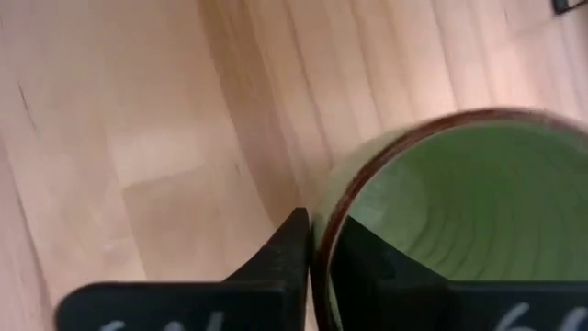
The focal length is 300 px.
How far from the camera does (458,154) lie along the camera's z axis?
0.119 meters

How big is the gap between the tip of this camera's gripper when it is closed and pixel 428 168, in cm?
5.7

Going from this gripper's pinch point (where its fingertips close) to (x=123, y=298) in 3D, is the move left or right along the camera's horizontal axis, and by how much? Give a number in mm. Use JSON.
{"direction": "left", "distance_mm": 30}

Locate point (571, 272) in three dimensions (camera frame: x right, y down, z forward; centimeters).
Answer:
(9.5, 3.6, 10.0)

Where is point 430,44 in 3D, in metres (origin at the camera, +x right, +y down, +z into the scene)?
(0.087, -0.077, 0.184)

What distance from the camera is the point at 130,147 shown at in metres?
0.147

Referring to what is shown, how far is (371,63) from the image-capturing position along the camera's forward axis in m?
0.175

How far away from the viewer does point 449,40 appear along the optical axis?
18.7 cm

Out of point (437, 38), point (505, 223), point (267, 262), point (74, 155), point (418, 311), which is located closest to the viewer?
point (418, 311)

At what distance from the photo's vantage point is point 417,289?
0.148 feet

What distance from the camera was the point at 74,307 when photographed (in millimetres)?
35

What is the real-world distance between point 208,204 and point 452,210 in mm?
118

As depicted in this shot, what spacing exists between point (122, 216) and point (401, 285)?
0.138 m

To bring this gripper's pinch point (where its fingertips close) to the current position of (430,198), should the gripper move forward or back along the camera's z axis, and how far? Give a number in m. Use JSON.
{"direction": "forward", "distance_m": 0.027}

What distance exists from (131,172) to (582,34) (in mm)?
307

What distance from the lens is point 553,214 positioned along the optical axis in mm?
104

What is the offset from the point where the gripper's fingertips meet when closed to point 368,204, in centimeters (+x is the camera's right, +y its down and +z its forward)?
(2.5, -0.1, 2.7)

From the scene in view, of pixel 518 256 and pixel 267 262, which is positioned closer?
pixel 267 262

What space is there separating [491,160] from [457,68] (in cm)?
10.1

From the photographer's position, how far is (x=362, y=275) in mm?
67

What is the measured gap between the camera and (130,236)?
14.5 centimetres

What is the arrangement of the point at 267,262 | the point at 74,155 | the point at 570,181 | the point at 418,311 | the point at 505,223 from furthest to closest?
1. the point at 74,155
2. the point at 505,223
3. the point at 570,181
4. the point at 267,262
5. the point at 418,311

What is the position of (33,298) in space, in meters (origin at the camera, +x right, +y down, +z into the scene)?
(-0.119, 0.061, 0.136)

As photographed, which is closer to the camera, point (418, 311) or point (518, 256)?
point (418, 311)

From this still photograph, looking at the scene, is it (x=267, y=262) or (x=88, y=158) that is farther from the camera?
(x=88, y=158)

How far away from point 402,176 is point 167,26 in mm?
139

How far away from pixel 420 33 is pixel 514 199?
0.392ft
